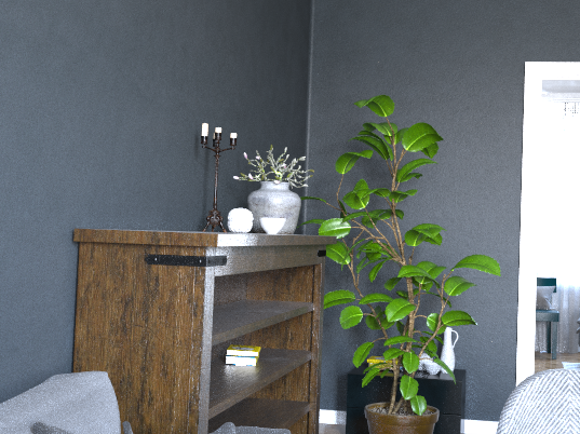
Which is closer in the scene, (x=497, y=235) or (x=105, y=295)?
(x=105, y=295)

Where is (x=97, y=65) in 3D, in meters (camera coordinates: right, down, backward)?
(-0.61, -0.49, -3.09)

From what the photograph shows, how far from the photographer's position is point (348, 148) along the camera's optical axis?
6.04 metres

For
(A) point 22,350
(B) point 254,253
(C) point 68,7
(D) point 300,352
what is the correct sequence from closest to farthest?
1. (A) point 22,350
2. (C) point 68,7
3. (B) point 254,253
4. (D) point 300,352

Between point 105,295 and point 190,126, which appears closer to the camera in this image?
point 105,295

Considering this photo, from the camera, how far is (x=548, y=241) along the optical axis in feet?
33.3

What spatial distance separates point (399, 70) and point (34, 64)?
3.60 meters

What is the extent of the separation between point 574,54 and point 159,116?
123 inches

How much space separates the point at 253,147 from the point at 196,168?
890 mm

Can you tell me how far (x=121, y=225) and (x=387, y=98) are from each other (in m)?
1.96

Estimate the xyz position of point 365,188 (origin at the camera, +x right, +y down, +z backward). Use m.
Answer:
(0.38, -0.14, -4.79)

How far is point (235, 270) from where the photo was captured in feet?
10.5

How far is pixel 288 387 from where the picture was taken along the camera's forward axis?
4662 millimetres

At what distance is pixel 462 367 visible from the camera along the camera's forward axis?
5.85 meters

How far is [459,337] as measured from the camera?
5854mm

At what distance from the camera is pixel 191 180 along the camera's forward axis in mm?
4012

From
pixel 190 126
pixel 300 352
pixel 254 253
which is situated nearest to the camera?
pixel 254 253

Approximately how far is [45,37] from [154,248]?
69 centimetres

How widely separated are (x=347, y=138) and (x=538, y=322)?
4932 mm

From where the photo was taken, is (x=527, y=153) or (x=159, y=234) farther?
(x=527, y=153)

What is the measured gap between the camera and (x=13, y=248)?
8.64ft

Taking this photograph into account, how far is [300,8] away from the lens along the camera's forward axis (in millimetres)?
5838

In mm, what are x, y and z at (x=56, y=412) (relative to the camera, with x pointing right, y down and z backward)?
(-539, 453, -2275)
